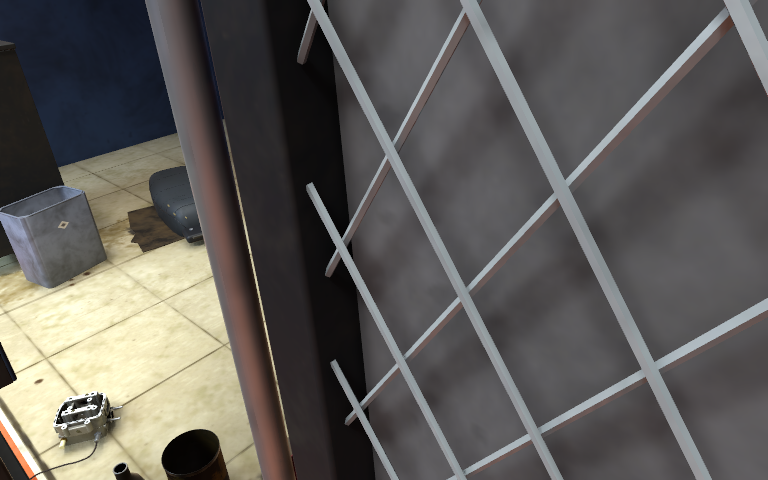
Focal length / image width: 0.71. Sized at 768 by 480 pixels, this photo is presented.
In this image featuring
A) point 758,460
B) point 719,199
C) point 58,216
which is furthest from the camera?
point 58,216

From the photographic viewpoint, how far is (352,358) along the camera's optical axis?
28.0 cm

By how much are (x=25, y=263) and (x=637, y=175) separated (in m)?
2.441

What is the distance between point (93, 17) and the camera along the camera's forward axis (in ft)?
10.737

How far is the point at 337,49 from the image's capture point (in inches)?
7.12

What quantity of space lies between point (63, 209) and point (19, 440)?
94.3 cm

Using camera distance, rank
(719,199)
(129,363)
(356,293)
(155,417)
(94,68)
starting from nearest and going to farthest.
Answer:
(719,199) → (356,293) → (155,417) → (129,363) → (94,68)

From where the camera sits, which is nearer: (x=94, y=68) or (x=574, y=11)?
(x=574, y=11)

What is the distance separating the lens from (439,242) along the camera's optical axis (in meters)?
0.185

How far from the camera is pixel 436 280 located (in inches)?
8.84

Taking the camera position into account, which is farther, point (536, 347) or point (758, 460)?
point (536, 347)

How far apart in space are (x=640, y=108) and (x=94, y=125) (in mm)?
3873

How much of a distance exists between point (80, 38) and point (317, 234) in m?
3.690

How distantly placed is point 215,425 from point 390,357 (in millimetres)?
1344

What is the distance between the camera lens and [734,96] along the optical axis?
5.06 inches

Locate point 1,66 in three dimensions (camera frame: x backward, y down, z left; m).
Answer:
(-2.010, -0.632, 1.394)

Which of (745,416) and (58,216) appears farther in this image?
(58,216)

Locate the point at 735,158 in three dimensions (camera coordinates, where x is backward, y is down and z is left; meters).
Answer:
(-0.134, -0.020, -0.085)

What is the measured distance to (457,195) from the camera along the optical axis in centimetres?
19.9

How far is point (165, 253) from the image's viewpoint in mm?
2315

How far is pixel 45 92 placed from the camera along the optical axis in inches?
126.00

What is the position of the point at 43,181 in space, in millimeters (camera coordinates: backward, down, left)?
(-2221, -236, 1371)

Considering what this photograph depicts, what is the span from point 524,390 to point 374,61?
5.41 inches
